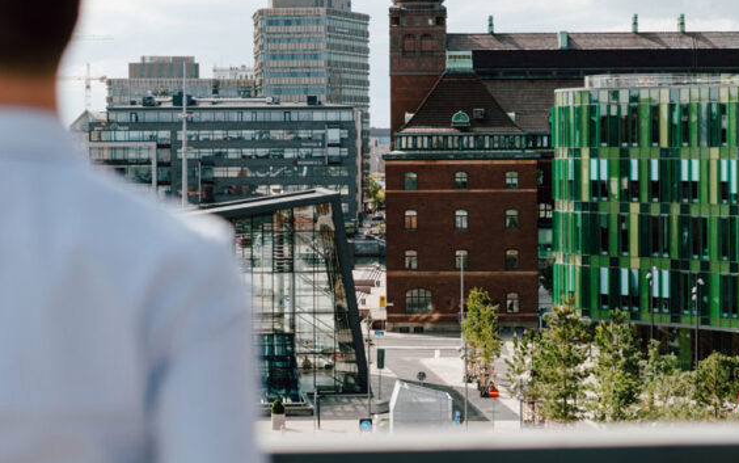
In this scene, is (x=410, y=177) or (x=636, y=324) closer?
(x=636, y=324)

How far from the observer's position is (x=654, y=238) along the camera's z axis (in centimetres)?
6054

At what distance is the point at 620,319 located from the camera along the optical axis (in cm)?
5792

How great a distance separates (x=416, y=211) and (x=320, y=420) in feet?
96.1

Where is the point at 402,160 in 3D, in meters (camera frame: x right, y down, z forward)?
(2.14, -4.52, 73.08)

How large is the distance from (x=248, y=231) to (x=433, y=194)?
31085mm

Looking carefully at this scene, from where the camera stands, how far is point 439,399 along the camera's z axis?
119ft

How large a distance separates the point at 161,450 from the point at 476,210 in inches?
2829

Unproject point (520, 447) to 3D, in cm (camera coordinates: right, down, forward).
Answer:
(31, 44, 236)

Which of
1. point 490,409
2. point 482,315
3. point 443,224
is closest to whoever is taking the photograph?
point 490,409

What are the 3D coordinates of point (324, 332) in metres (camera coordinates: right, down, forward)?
(-1.78, 3.97, 45.71)

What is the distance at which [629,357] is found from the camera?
46257 mm

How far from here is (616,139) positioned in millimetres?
61346

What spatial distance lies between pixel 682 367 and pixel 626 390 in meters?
21.2

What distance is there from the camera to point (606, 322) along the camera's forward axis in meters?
59.7

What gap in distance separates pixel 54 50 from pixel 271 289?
42.6 metres

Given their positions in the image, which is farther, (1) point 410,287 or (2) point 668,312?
(1) point 410,287

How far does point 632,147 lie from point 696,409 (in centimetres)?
2686

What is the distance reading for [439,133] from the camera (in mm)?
73490

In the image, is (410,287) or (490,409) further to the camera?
(410,287)

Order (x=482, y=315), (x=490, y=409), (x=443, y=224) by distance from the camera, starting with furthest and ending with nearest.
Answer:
1. (x=443, y=224)
2. (x=482, y=315)
3. (x=490, y=409)

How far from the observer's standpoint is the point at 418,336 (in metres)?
74.0

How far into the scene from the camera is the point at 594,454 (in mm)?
2383
